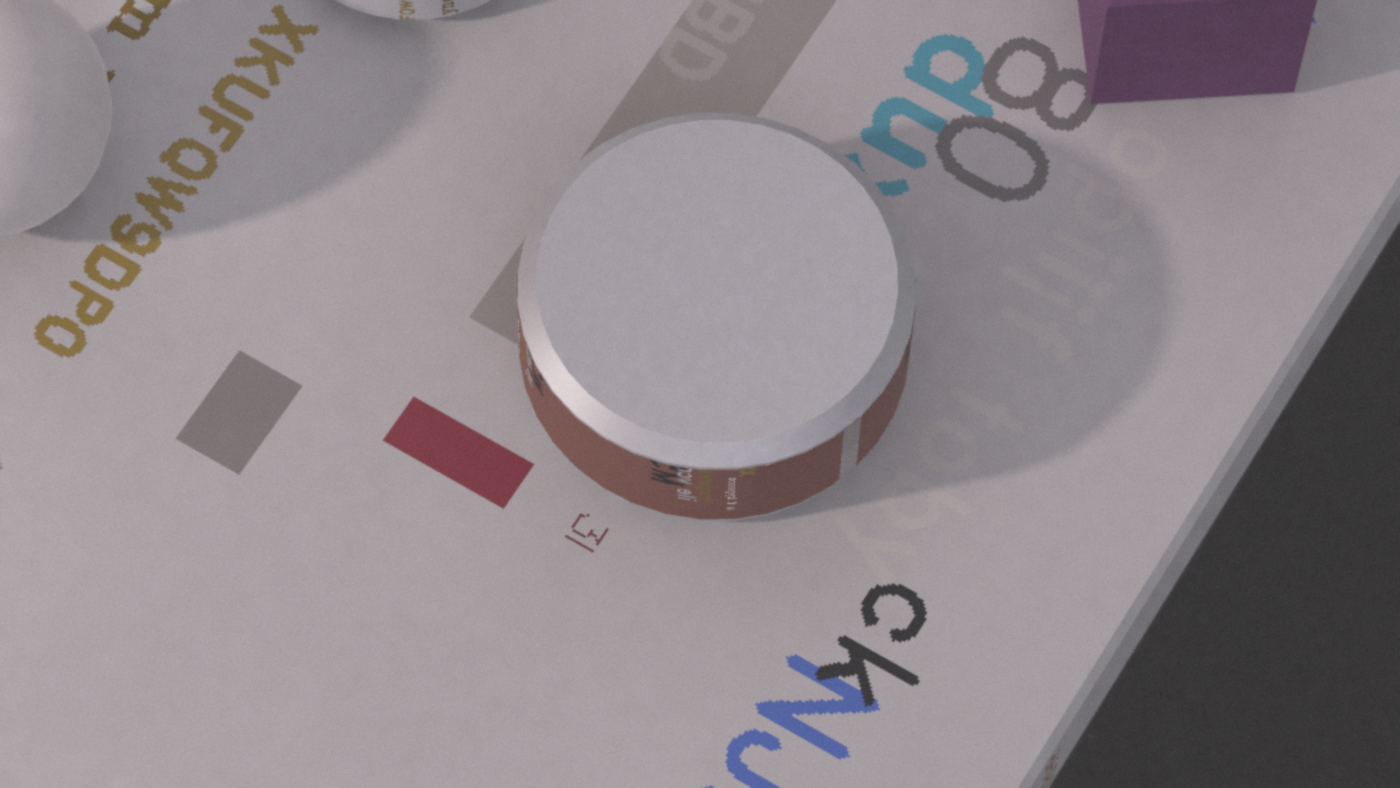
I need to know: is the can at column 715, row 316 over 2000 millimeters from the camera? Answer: no
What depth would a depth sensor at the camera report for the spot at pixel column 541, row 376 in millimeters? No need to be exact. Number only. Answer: 1083
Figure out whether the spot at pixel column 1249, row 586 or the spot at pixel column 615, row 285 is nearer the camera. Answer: spot at pixel column 615, row 285
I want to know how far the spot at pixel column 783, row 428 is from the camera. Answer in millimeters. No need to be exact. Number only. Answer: 1073
